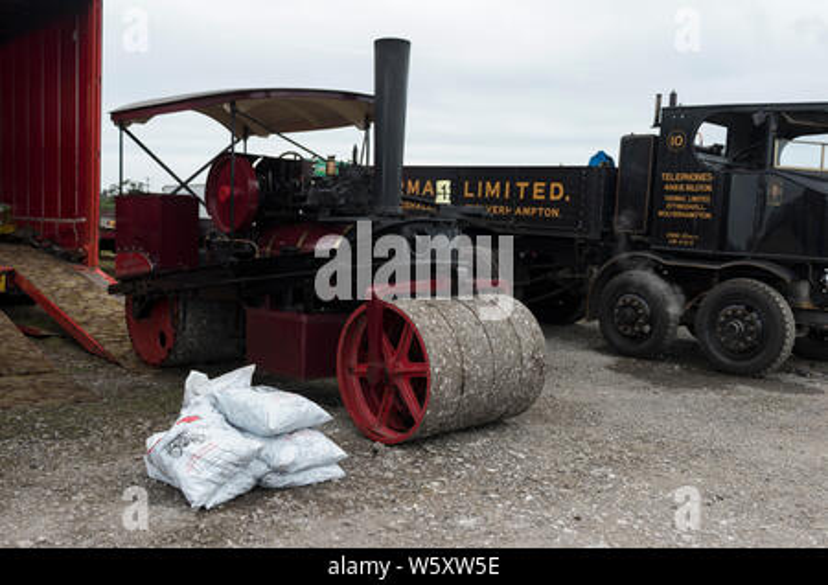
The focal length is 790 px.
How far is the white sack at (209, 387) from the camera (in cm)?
405.1
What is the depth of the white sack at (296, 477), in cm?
363.3
